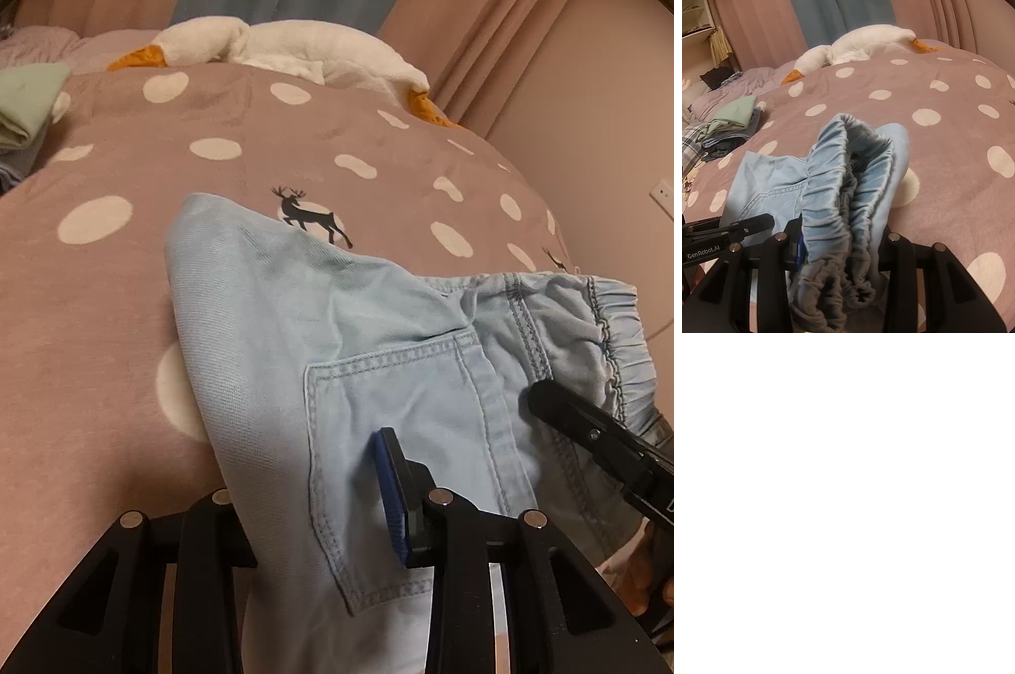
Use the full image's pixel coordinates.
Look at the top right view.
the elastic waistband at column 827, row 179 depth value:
8 centimetres
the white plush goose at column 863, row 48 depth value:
55 centimetres
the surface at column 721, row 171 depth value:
38 centimetres
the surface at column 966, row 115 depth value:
27 centimetres
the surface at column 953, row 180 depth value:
19 centimetres
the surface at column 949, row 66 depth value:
39 centimetres
